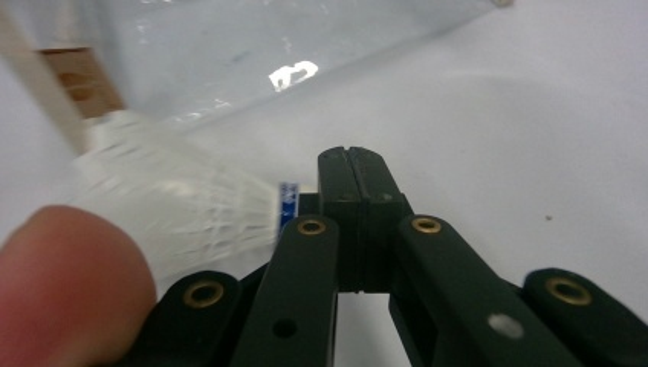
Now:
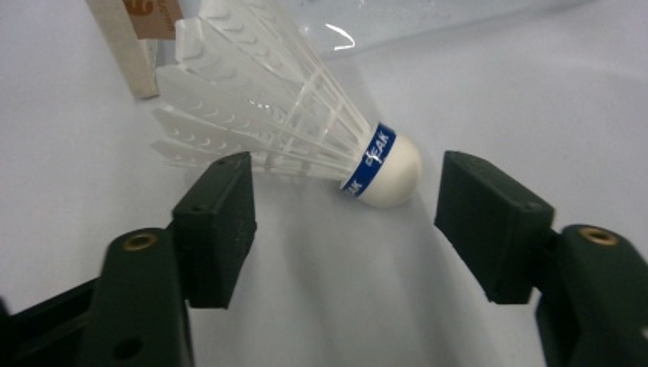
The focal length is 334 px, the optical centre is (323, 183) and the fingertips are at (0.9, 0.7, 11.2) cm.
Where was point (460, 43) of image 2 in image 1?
[366, 72]
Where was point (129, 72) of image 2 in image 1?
[78, 147]
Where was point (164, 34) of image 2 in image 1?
[106, 112]
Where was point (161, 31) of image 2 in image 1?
[103, 110]
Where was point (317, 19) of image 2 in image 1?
[242, 75]
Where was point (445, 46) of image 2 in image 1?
[354, 76]
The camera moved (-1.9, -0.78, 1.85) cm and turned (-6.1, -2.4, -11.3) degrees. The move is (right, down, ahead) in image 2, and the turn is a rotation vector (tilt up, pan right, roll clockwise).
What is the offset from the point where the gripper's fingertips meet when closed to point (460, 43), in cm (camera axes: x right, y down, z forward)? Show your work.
Match in image 1: (366, 72)
Lens distortion: small
With the camera's turn undone = (366, 72) rotated by (6.1, 2.4, 11.3) degrees = (408, 43)
Disparity in x = 408 − 460 = -52 px
Pixels from centre = 408 − 323 = 85 px
Depth = (focal length × move right − pixels from centre × move ahead) ÷ disparity = (334 × (-1.9) − 85 × 1.85) ÷ (-52) = (-634.6 − 157.25) ÷ (-52) = -791.85 ÷ (-52) = 15.2 cm
Right of the camera = (x − centre x) × depth ÷ focal length = (460 − 323) × 15.2 ÷ 334 = 6.2 cm
Down from the camera = (y − centre y) × depth ÷ focal length = (43 − 183) × 15.2 ÷ 334 = -6.4 cm
Offset = (right, down, depth) − fingertips = (6.2, -6.4, 15.2) − (0.9, 0.7, 11.2) = (5.3, -7.1, 4.0) cm
Is that point where the fingertips would close? no
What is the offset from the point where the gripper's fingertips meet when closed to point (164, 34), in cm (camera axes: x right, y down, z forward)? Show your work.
Match in image 1: (106, 112)
Lens distortion: small
With the camera's turn undone = (106, 112) rotated by (6.1, 2.4, 11.3) degrees = (140, 36)
Disparity in x = 140 − 164 = -24 px
Pixels from centre = 140 − 323 = -183 px
Depth = (focal length × move right − pixels from centre × move ahead) ÷ disparity = (334 × (-1.9) − (-183) × 1.85) ÷ (-24) = (-634.6 − (-338.55)) ÷ (-24) = -296.05 ÷ (-24) = 12.3 cm
Right of the camera = (x − centre x) × depth ÷ focal length = (164 − 323) × 12.3 ÷ 334 = -5.9 cm
Down from the camera = (y − centre y) × depth ÷ focal length = (34 − 183) × 12.3 ÷ 334 = -5.5 cm
Offset = (right, down, depth) − fingertips = (-5.9, -5.5, 12.3) − (0.9, 0.7, 11.2) = (-6.8, -6.2, 1.1) cm
Is that point where the fingertips would close? no
